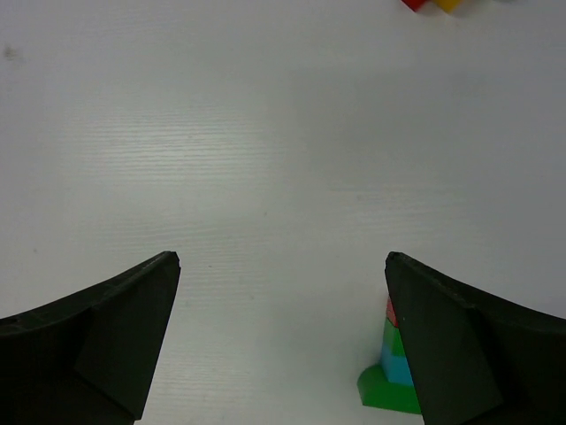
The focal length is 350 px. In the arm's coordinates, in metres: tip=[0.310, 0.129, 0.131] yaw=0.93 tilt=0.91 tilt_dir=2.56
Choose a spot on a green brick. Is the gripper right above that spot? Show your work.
Green brick: at (392, 336)
Spot straight below the gripper: (295, 246)
Gap right in the image: about 0.069 m
Gap up in the image: about -0.064 m
Image right, in the arm's axes = (cos(yaw), sin(yaw)) = (cos(0.93), sin(0.93)) = (0.598, 0.802)
Image up, in the arm's axes = (-sin(yaw), cos(yaw)) = (-0.802, 0.598)
Move = gap right * image right + gap up * image up = 0.069 * (0.598, 0.802) + (-0.064) * (-0.802, 0.598) = (0.093, 0.017) m
Target = tip + move = (0.310, 0.129) + (0.093, 0.017) = (0.403, 0.146) m
Distance to move = sqrt(0.093^2 + 0.017^2) = 0.095 m
Lined up (within 0.02 m)? 0.095 >= 0.02, so no
